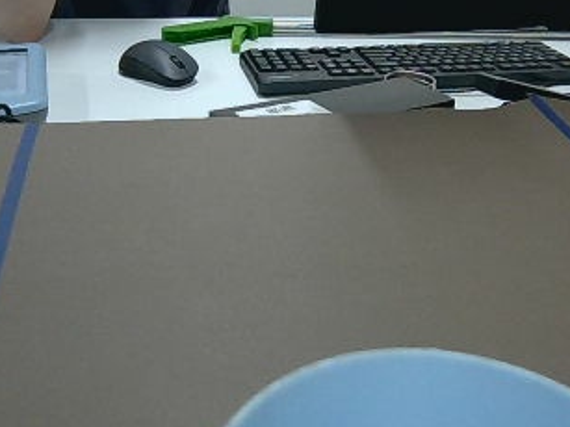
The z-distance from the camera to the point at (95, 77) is 41.3 inches.
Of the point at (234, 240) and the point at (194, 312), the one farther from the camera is the point at (234, 240).
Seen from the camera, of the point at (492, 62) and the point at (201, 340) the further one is the point at (492, 62).
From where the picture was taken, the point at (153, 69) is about 40.4 inches away.
